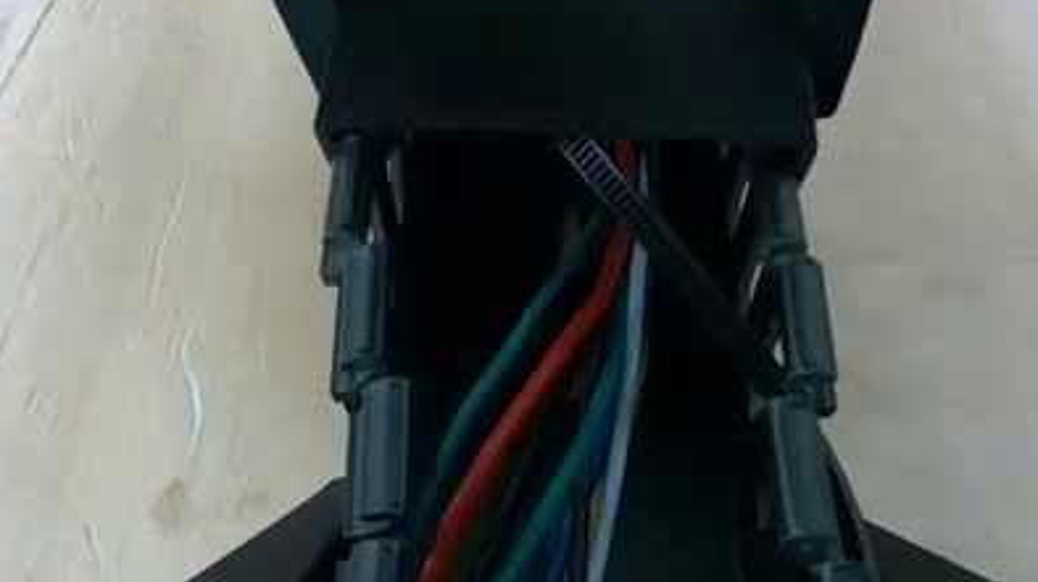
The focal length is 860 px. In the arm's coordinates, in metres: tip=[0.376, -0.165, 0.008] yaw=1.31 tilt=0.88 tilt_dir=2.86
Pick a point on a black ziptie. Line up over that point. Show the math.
Black ziptie: pixel (670, 254)
Going straight down, the gripper lands at: (565, 517)
Offset right in the picture ≈ 0.008 m
Offset up in the picture ≈ 0.013 m
Picture right, in the arm's axes = (cos(yaw), sin(yaw)) = (cos(1.31), sin(1.31)) = (0.258, 0.966)
Picture up, in the arm's axes = (-sin(yaw), cos(yaw)) = (-0.966, 0.258)
Move = offset right × picture right + offset up × picture up = 0.008 × (0.258, 0.966) + 0.013 × (-0.966, 0.258) = (-0.010, 0.011) m
Target = tip + move = (0.376, -0.165) + (-0.010, 0.011) = (0.366, -0.154) m
Length of the move = √((-0.010)² + 0.011²) = 0.015 m
Lined up to begin with (within 0.02 m)? 0.015 < 0.02, so yes
